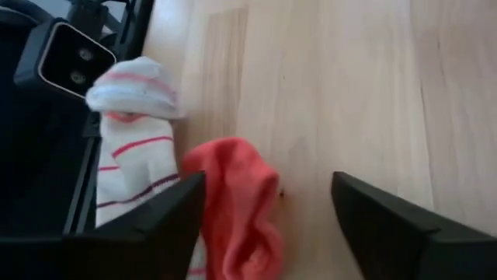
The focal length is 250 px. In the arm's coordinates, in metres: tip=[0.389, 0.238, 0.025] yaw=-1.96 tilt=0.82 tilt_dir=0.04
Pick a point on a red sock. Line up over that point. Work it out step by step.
Red sock: pixel (237, 205)
Where the gripper would land: (271, 182)
Offset right in the picture ≈ -0.012 m
Offset up in the picture ≈ -0.010 m
Picture right, in the arm's axes = (cos(yaw), sin(yaw)) = (cos(-1.96), sin(-1.96)) = (-0.379, -0.925)
Picture up, in the arm's axes = (-sin(yaw), cos(yaw)) = (0.925, -0.379)
Move = offset right · picture right + offset up · picture up = -0.012 · (-0.379, -0.925) + (-0.010) · (0.925, -0.379) = (-0.005, 0.015) m
Target = tip + move = (0.389, 0.238) + (-0.005, 0.015) = (0.384, 0.253) m
Length of the move = √((-0.005)² + 0.015²) = 0.016 m
Lined up already (within 0.02 m)? 0.016 < 0.02, so yes
